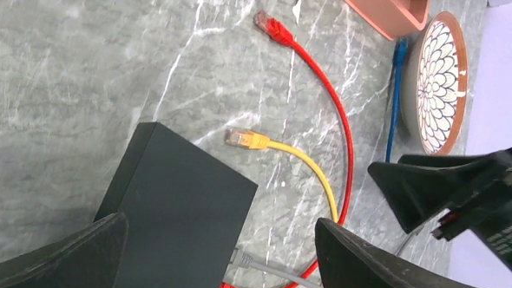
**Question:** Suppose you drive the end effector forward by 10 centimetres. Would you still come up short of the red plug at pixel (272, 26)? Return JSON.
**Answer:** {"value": true}

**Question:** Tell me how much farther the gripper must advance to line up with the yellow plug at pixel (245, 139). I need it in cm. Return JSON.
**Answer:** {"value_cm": 11.9}

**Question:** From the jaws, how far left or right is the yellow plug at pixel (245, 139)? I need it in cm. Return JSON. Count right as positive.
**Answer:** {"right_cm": 1.4}

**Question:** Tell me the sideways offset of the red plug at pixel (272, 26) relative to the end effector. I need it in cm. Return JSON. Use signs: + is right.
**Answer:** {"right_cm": 3.6}

